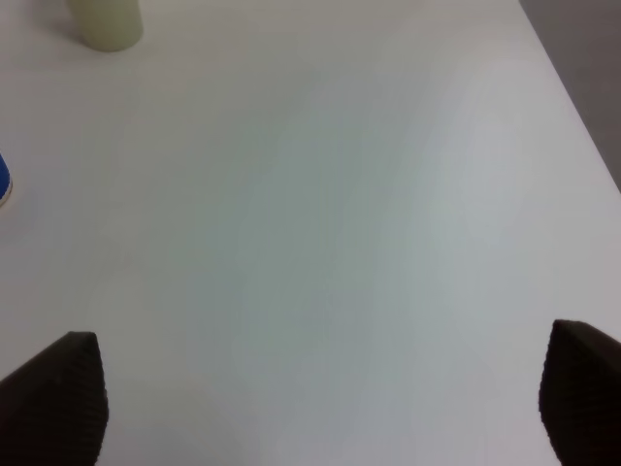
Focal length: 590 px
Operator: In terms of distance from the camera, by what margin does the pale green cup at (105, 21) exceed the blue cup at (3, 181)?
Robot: 95 millimetres
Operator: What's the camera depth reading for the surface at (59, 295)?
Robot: 365 millimetres
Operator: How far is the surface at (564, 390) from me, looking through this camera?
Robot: 114 millimetres
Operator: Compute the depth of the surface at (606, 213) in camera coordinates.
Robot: 422 millimetres
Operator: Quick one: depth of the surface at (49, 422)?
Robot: 95 millimetres
